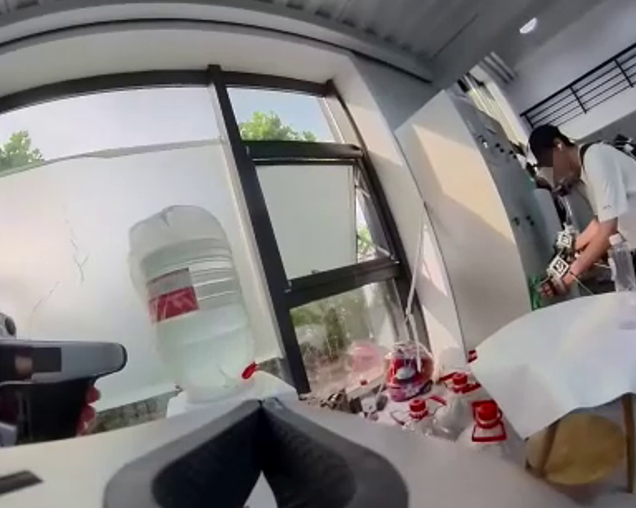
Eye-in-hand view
Query: From the camera's viewpoint, is point column 395, row 212 closer in than point column 143, row 407?
Result: Nope.
Query: From the camera's viewpoint, is point column 373, row 161 closer in than point column 414, row 71?
Result: Yep.
Query: From the camera's viewpoint, is point column 105, row 115 closer in than point column 88, row 249?
Result: Nope.
Query: Need depth of point column 293, row 371 from the camera. Answer in cm. A rough figure will do. Use a full sentence.
Result: Point column 293, row 371 lies at roughly 110 cm from the camera.
Query: I need the actual distance from point column 143, row 407 to point column 293, row 371, not the on-screen one. Answer in cm. A rough figure will do. Use a full sentence.
Result: In the real scene, point column 143, row 407 and point column 293, row 371 are separated by 73 cm, point to point.
Query: how far is point column 395, row 212 from point column 414, row 71 in real life
Answer in cm. A rough figure will do. Use a full sentence.
Result: Measured point to point, point column 414, row 71 and point column 395, row 212 are 169 cm apart.
